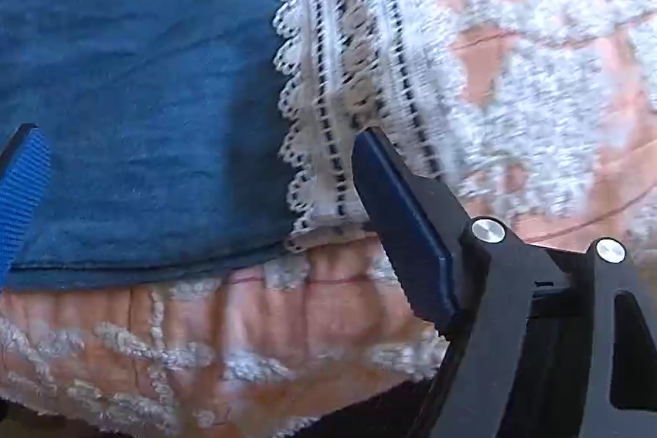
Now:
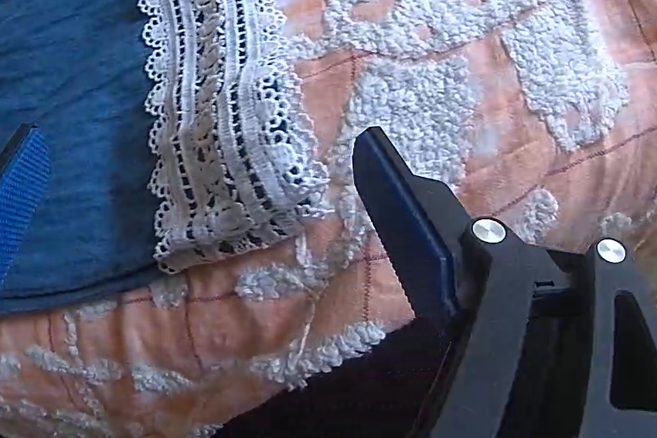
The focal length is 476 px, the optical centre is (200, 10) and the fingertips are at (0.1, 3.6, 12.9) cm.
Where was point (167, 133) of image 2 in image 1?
[305, 95]
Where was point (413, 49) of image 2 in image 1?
[552, 35]
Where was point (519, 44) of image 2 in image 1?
[641, 45]
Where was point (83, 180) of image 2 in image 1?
[190, 141]
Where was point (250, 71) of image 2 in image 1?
[414, 36]
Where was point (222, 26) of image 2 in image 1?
out of view
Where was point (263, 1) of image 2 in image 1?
out of view
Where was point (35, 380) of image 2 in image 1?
[100, 361]
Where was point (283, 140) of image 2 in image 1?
[459, 113]
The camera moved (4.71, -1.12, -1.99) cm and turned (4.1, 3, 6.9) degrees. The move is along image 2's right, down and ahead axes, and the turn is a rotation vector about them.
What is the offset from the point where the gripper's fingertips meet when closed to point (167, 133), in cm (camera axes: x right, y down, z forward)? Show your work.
Same point in image 1: (305, 95)
Lens distortion: small
Without the rotation = (305, 95) rotated by (-4.1, -3, -6.9) degrees = (292, 118)
Parallax in x = 292 - 167 = 125 px
Pixels from centre = 292 - 200 = 92 px
Depth = (focal length * move right - pixels from centre * move ahead) / parallax = (476 * 4.71 - 92 * (-1.99)) / 125 = (2241.96 - (-183.08)) / 125 = 2425.04 / 125 = 19.4 cm
Right of the camera = (x - centre x) * depth / focal length = (167 - 200) * 19.4 / 476 = -1.3 cm
Down from the camera = (y - centre y) * depth / focal length = (133 - 10) * 19.4 / 476 = 5.0 cm
Offset = (right, down, depth) - fingertips = (-1.3, 5.0, 19.4) - (0.1, 3.6, 12.9) = (-1.4, 1.4, 6.5) cm
Would closing now pinch that exact spot? no
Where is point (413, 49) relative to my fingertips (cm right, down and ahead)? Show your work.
Same point in image 1: (552, 35)
Lens distortion: too large to triangulate
Depth ≈ 17.8 cm
Right of the camera ≈ 8.6 cm
Down from the camera ≈ 1.6 cm
Offset = (right, down, depth) - fingertips = (8.6, 1.6, 17.8) - (0.1, 3.6, 12.9) = (8.5, -2.0, 4.9) cm
Would closing now pinch that exact spot? no
